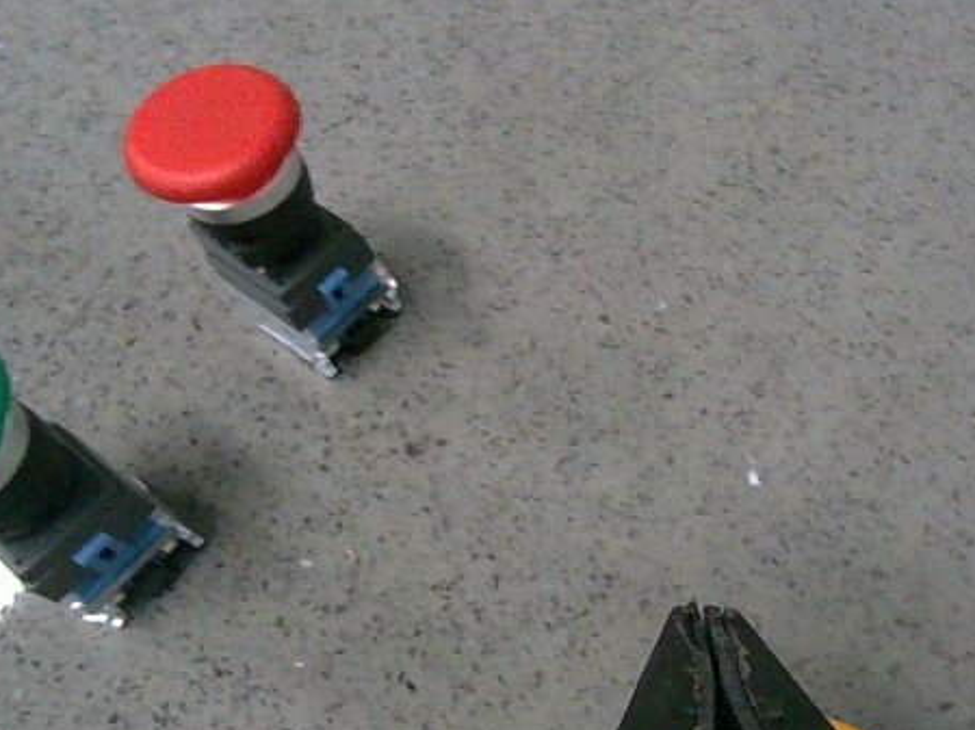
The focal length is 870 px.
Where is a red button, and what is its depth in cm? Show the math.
Pixel: (209, 137)
Edge pixels: (124, 134), (295, 134)
Apparent span = 295 - 124 = 171 px
Physical span ≈ 3.7 cm
Depth = focal length × physical span / apparent span = 870 × 3.7 / 171 = 18.8 cm
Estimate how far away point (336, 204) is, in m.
0.27
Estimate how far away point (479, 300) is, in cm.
25.3
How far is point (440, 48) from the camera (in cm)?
30.1
